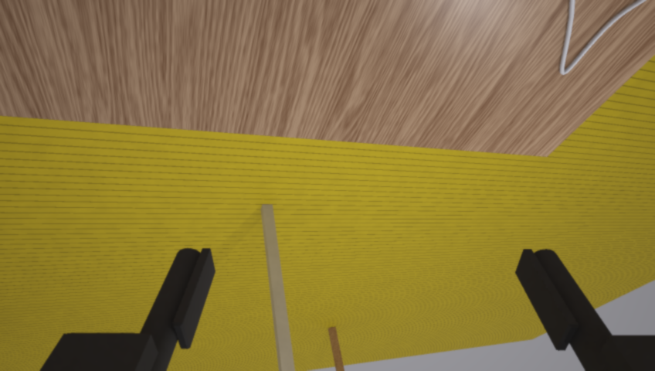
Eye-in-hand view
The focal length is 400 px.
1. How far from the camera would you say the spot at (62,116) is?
~35.2 cm
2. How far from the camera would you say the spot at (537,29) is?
~37.7 cm
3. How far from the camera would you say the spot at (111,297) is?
~213.1 cm
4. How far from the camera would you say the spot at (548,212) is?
~233.0 cm
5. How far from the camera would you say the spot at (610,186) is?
~221.9 cm
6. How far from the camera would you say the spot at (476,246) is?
~252.5 cm
